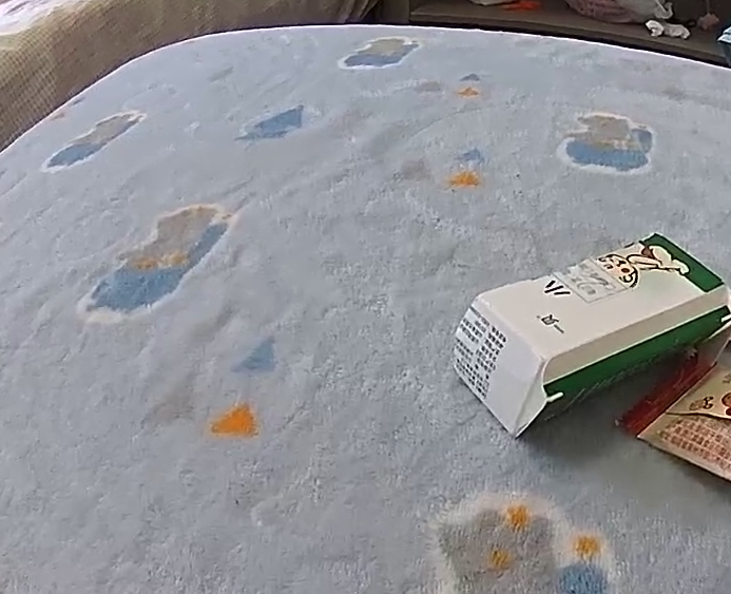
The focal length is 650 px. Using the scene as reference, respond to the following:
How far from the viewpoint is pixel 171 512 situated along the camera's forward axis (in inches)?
7.13

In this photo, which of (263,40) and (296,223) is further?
(263,40)

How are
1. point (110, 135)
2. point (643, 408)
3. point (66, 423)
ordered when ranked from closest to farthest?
point (643, 408), point (66, 423), point (110, 135)

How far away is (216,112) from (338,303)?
0.248m

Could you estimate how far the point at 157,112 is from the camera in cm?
45.8

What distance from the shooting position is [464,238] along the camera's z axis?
276mm

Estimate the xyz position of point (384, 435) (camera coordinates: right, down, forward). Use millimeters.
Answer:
(6, 42, 195)

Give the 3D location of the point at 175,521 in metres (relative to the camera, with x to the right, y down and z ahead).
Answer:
(-0.059, 0.061, 0.179)

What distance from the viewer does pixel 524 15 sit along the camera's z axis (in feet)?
3.882

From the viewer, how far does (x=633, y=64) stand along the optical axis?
0.478 metres

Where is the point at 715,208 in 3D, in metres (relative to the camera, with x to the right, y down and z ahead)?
(0.168, -0.052, 0.290)

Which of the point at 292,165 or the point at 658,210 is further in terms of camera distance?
the point at 292,165

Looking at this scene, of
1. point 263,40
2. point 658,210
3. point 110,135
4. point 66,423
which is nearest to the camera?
point 66,423

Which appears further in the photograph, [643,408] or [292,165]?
[292,165]

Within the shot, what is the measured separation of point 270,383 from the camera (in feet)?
0.715

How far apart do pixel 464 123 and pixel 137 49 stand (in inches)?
24.01

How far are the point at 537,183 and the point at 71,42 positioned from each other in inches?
25.10

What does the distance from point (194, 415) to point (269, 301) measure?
60mm

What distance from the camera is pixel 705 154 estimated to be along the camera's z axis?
13.46 inches

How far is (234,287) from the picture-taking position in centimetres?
26.5

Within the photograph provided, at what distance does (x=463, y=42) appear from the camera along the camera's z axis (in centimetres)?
52.3

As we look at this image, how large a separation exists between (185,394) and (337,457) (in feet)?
0.211

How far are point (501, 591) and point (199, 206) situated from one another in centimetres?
24.7
